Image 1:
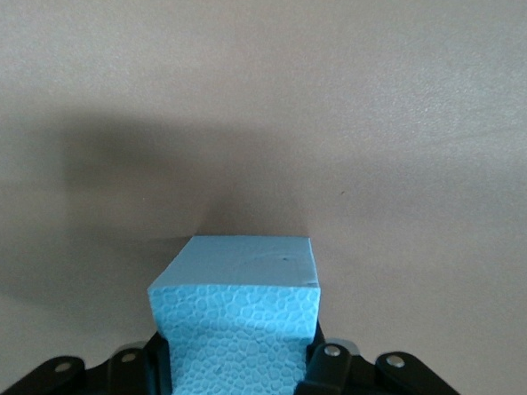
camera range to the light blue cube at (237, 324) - 0.117 m.
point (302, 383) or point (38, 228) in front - Point (302, 383).
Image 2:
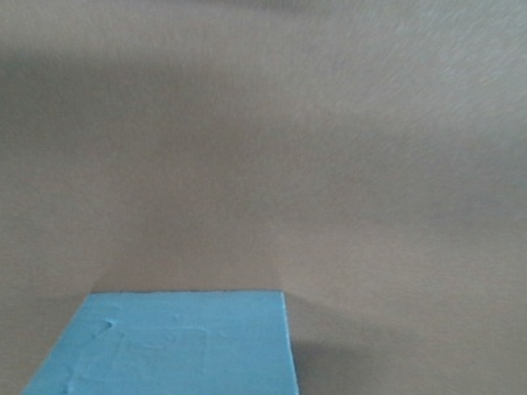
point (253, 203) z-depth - 0.151 m.
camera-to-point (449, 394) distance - 0.171 m.
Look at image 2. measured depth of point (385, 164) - 0.150 m.
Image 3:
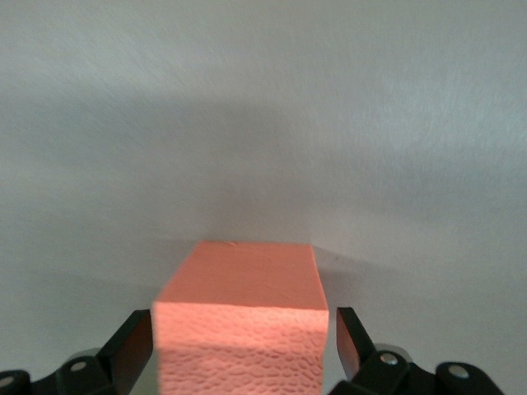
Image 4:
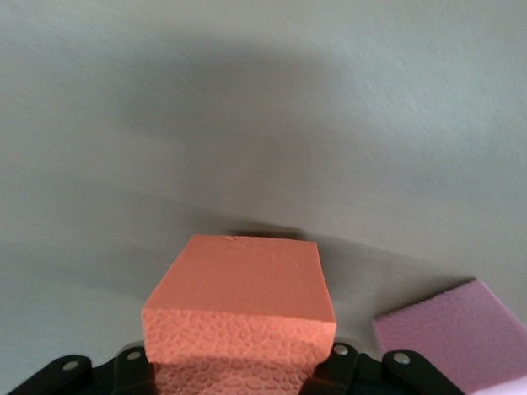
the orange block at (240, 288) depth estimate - 0.110 m.
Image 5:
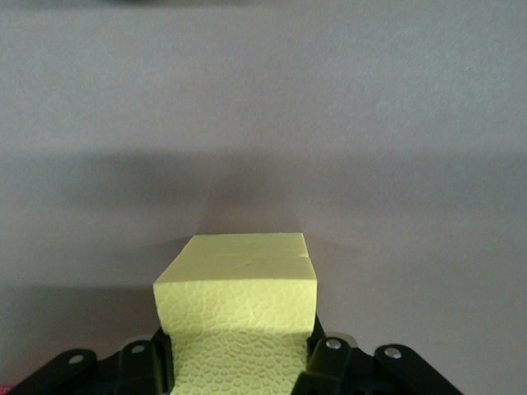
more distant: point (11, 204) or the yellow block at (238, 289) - Point (11, 204).
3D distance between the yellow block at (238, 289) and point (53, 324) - 0.148 m.
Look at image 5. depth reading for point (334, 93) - 0.157 m.
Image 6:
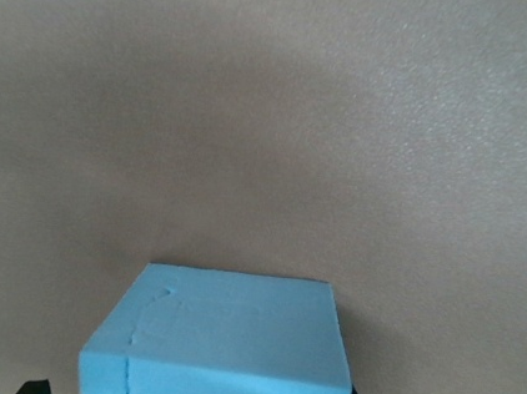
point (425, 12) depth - 0.139 m.
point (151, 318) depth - 0.119 m.
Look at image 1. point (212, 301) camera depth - 0.115 m.
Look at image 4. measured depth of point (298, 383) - 0.103 m.
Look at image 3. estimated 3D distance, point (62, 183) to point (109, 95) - 0.053 m.
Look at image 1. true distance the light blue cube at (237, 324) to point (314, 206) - 0.073 m.
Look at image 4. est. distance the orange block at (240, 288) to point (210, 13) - 0.112 m.
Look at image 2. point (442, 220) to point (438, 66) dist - 0.045 m.
